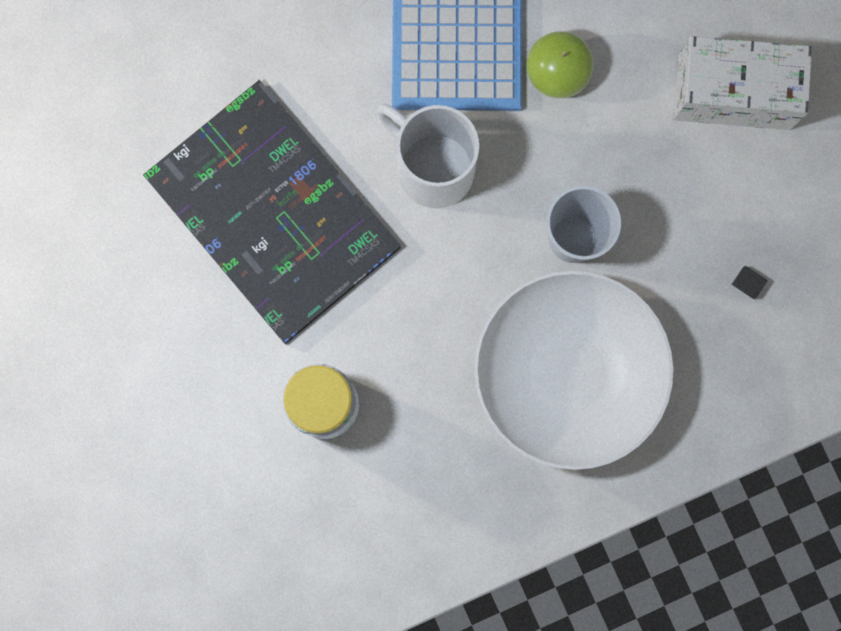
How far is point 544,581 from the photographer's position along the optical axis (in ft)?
7.611

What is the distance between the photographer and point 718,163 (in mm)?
1437

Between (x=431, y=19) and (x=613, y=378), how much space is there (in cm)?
40.2

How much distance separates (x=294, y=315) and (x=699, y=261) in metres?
0.405

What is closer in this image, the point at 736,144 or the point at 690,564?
the point at 736,144

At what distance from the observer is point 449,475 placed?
1402mm

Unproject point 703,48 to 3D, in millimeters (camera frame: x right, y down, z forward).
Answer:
(272, -256, 1377)

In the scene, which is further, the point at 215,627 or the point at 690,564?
the point at 690,564

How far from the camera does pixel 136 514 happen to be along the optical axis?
1.397 metres

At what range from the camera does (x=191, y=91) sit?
1.444 m

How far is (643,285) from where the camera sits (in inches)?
56.04

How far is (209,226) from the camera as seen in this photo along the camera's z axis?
1412 mm

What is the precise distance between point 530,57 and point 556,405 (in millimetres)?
343

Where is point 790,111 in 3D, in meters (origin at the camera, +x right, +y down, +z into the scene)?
(0.354, -0.196, 1.371)

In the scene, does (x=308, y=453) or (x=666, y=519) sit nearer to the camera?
(x=308, y=453)

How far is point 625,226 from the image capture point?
143.0 cm

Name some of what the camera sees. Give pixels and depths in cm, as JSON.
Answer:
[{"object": "bowl", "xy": [573, 370], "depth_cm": 141.0}, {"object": "cup", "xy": [582, 224], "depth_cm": 142.6}]

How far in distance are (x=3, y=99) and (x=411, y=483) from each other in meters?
0.563
